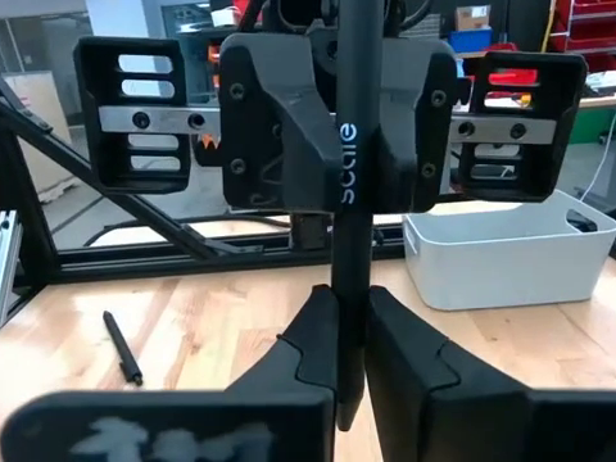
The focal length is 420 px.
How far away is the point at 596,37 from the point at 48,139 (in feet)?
14.18

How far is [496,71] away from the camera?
0.534 ft

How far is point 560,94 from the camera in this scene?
0.16m

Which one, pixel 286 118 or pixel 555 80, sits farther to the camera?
pixel 555 80

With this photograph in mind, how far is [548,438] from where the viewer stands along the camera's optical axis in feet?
0.12

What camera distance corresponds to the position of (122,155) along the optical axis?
163mm

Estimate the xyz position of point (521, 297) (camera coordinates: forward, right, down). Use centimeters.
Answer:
(41.8, 21.7, 6.7)

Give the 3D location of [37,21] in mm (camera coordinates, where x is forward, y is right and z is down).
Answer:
(4519, -2970, -2305)

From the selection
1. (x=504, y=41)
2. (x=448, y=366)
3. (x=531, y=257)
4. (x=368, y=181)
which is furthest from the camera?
(x=504, y=41)

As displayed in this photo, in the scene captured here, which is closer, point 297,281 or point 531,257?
point 531,257

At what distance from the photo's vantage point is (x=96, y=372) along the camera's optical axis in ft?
1.25

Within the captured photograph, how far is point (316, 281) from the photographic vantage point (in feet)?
1.66

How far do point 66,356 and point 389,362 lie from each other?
43.2cm

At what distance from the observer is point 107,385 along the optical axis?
365mm

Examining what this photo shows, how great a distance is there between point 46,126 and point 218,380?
0.36 m

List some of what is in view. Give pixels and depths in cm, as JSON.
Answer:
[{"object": "dark pen", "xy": [122, 347], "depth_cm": 40.4}]

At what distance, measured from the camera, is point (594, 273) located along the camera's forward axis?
40.6 centimetres

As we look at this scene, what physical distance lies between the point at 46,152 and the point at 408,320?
0.52 meters
